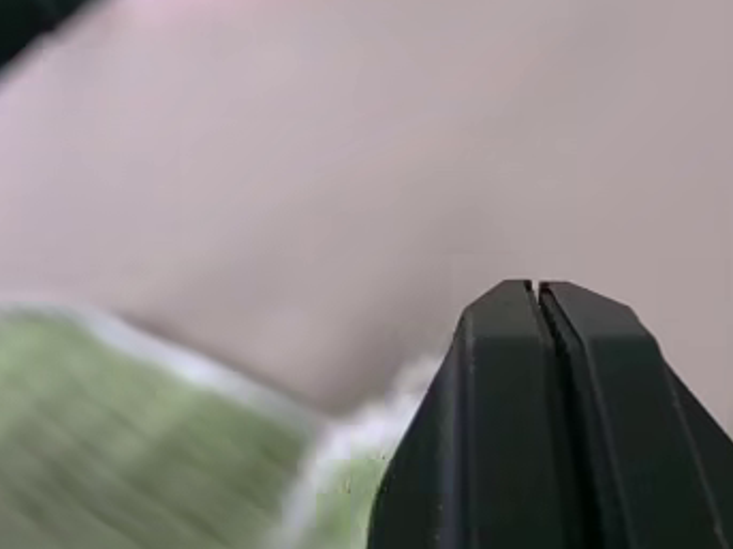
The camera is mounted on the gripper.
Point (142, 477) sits 10.0 in from the camera.
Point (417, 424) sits 2.9 in from the camera.
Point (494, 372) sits 2.8 in from the camera.
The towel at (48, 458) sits 11.0 in from the camera.
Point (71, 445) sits 11.0 in from the camera.
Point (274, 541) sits 8.4 in from the camera.
